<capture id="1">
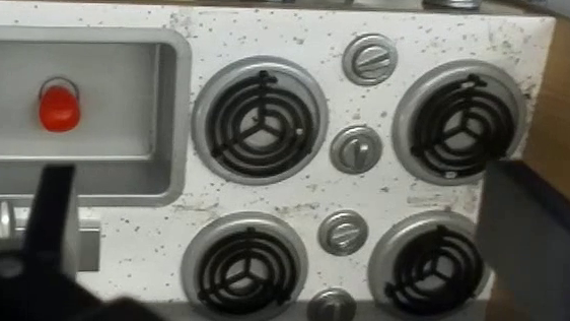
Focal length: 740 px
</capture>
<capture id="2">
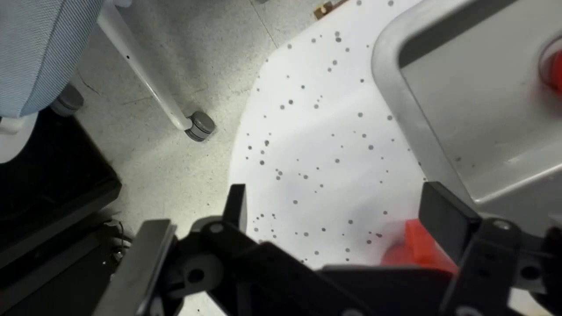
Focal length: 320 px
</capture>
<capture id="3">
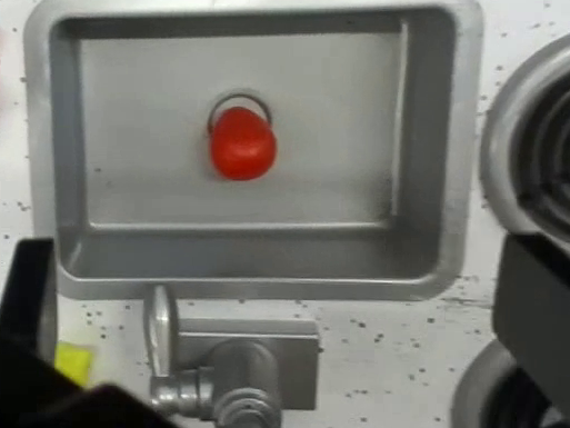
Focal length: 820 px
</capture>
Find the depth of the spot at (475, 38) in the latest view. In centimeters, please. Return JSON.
{"result_cm": 45.4}
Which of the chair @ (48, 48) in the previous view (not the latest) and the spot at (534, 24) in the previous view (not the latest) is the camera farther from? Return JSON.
{"result": "chair @ (48, 48) in the previous view (not the latest)"}
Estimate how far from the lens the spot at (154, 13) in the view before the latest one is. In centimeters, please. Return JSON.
{"result_cm": 78.1}
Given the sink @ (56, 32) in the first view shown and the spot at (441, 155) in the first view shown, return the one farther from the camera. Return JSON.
{"result": "spot at (441, 155) in the first view shown"}
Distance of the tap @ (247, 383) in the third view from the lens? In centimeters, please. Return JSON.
{"result_cm": 46.0}
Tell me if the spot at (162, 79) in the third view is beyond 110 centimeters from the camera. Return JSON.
{"result": false}
